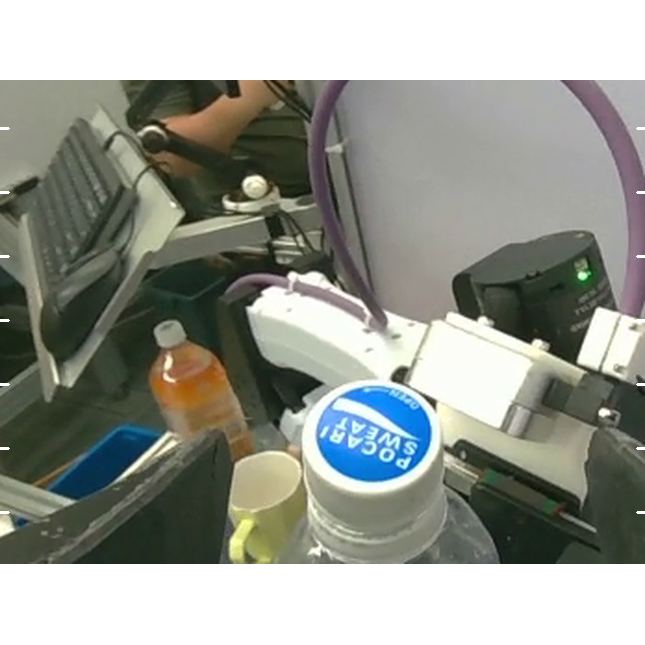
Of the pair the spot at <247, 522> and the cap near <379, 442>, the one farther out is the spot at <247, 522>.
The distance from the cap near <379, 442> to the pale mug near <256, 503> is 60.2 centimeters.
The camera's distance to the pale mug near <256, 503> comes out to 72.6 centimeters.
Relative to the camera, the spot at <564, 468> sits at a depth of 22.5 centimeters.
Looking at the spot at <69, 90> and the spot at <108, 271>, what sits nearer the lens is the spot at <108, 271>.
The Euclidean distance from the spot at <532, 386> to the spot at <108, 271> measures 47.9 centimeters.
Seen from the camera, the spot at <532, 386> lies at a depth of 20.2 centimeters.
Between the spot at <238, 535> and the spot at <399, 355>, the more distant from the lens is the spot at <238, 535>.
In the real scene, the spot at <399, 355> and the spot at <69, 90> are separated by 217.6 centimeters, point to point.
